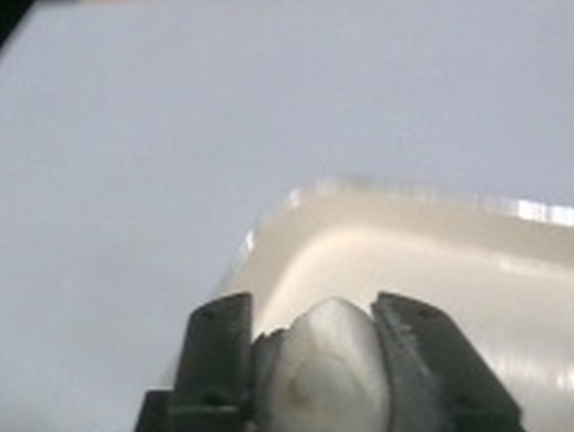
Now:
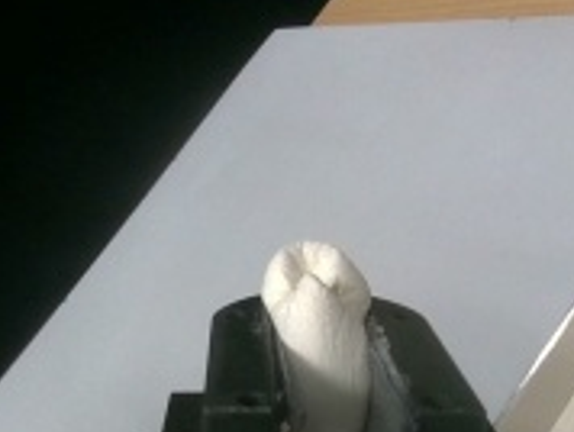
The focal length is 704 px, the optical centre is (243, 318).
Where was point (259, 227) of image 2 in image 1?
[12, 204]
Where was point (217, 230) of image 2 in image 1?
out of view
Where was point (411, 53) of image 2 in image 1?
[150, 21]
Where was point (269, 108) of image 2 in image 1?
[27, 83]
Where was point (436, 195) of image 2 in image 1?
[161, 158]
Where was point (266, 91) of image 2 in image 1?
[26, 67]
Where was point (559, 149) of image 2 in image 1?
[260, 106]
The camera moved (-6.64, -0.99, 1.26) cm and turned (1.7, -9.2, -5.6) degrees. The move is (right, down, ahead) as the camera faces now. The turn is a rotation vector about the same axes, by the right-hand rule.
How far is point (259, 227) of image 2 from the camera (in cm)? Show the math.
Match in image 1: (12, 204)
Lens distortion: small
Corrected for the turn = (12, 204) rotated by (-1.7, 9.2, 5.6) degrees = (143, 213)
Disparity in x = 143 - 259 = -116 px
Pixels from centre = 143 - 243 = -100 px
Depth = (focal length × move right - pixels from centre × move ahead) / disparity = (704 × (-6.64) - (-100) × 1.26) / (-116) = (-4674.56 - (-126)) / (-116) = -4548.56 / (-116) = 39.2 cm
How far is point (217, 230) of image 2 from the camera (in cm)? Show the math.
Match in image 1: out of view, so can't triangulate
Depth ≈ 41.4 cm
